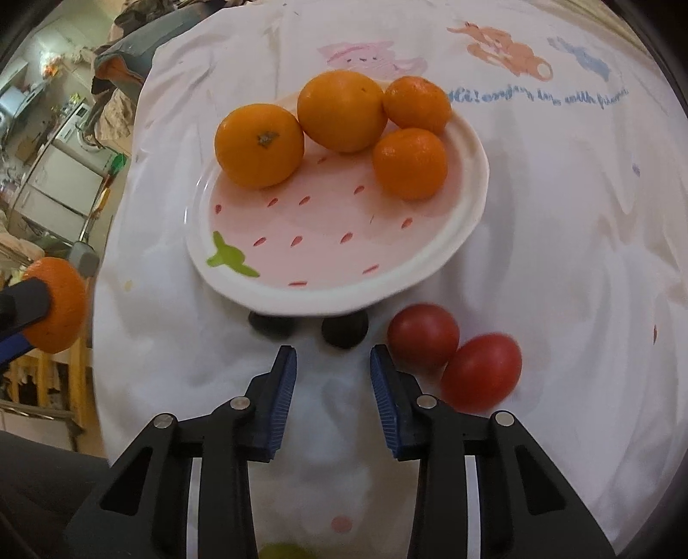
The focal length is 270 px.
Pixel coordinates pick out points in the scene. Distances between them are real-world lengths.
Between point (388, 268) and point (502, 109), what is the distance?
0.161m

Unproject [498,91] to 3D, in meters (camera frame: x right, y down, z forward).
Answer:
(0.136, -0.160, 0.142)

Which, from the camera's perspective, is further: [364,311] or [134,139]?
[134,139]

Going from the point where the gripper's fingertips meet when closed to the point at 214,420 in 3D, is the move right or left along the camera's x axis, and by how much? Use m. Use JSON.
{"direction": "left", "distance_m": 0.037}

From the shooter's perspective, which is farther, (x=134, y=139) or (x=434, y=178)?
(x=134, y=139)

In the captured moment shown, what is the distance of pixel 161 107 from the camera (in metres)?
0.275

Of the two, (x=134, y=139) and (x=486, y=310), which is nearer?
(x=486, y=310)

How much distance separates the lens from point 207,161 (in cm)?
20.0

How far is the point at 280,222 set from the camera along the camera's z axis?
0.555ft

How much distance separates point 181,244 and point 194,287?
40mm

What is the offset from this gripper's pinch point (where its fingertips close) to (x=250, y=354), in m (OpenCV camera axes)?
(-0.048, 0.002, 0.011)

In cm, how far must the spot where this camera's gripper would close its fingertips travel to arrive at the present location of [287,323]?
3.2

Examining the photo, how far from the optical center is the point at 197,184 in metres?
0.174

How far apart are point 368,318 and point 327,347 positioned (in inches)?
0.99

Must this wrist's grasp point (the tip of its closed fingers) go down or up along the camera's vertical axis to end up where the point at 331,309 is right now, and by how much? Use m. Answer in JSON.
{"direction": "up", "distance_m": 0.027}

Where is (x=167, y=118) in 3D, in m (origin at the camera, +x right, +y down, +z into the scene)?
(-0.223, -0.225, 0.249)

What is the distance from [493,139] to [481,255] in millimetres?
88

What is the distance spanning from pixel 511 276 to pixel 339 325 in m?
0.089

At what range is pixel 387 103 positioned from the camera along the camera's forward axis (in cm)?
13.1

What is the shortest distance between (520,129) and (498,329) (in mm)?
141

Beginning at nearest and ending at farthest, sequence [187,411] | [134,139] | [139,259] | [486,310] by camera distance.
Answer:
1. [486,310]
2. [187,411]
3. [139,259]
4. [134,139]

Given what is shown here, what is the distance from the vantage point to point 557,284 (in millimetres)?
98

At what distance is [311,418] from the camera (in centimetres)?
11.9

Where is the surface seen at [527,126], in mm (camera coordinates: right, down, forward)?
(138, -114, 125)

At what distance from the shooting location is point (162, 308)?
0.159 m

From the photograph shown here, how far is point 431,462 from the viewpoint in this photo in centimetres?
5.1

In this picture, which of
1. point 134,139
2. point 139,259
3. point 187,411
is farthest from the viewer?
point 134,139
